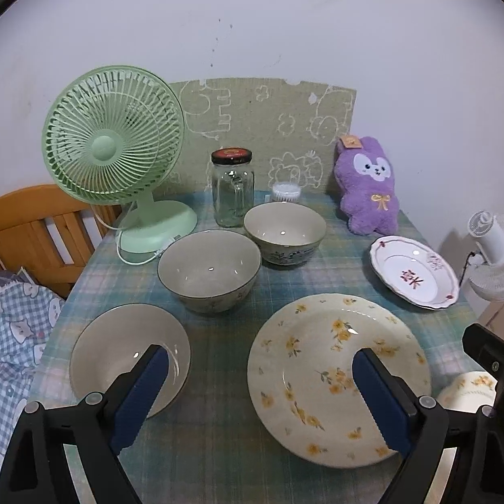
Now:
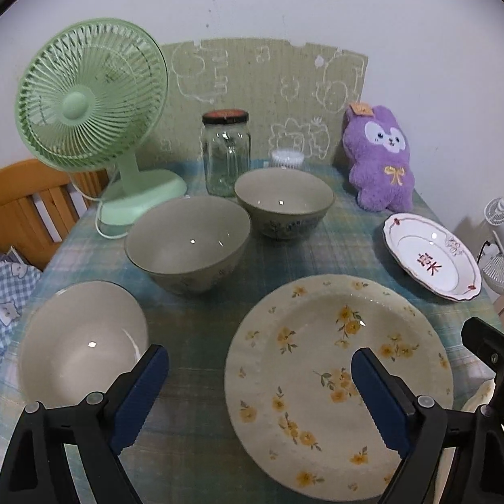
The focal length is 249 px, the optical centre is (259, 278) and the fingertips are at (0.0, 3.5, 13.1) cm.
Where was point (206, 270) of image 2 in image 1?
[229, 294]
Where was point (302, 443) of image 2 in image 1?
[308, 424]
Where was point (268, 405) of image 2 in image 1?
[282, 395]
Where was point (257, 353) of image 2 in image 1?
[271, 357]
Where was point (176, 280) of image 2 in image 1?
[204, 303]
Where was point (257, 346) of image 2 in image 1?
[270, 351]
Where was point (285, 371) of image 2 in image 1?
[293, 370]
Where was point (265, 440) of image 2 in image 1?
[281, 421]
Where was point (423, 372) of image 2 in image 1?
[403, 368]
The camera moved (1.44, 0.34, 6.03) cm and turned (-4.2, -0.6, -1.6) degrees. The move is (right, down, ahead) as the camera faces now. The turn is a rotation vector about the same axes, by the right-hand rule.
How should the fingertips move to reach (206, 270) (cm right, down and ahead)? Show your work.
Same point in image 1: (229, 294)
Lens distortion: small
Without the rotation = (229, 294) rotated by (4.2, 0.6, 1.6) degrees = (232, 275)
Disparity in x = 232 − 206 = 26 px
Pixels from centre = 232 − 259 = -27 px
Depth = (focal length × move right − pixels from centre × move ahead) ÷ disparity = (249 × 1.44 − (-27) × 6.03) ÷ 26 = (358.56 − (-162.81)) ÷ 26 = 521.37 ÷ 26 = 20.1 cm
Right of the camera = (x − centre x) × depth ÷ focal length = (206 − 259) × 20.1 ÷ 249 = -4.3 cm
Down from the camera = (y − centre y) × depth ÷ focal length = (270 − 278) × 20.1 ÷ 249 = -0.6 cm
From the fingertips = (right, down, depth) − fingertips = (-4.3, -0.6, 20.1) − (0.0, 3.5, 13.1) = (-4.3, -4.1, 7.0) cm
Would the fingertips close on that exact spot? no
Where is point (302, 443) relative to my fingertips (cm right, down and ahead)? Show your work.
Same point in image 1: (308, 424)
Lens distortion: too large to triangulate
Depth ≈ 14.7 cm
Right of the camera ≈ 3.1 cm
Down from the camera ≈ 11.8 cm
From the fingertips = (right, down, depth) − fingertips = (3.1, 11.8, 14.7) − (0.0, 3.5, 13.1) = (3.1, 8.3, 1.6) cm
Would the fingertips close on that exact spot? no
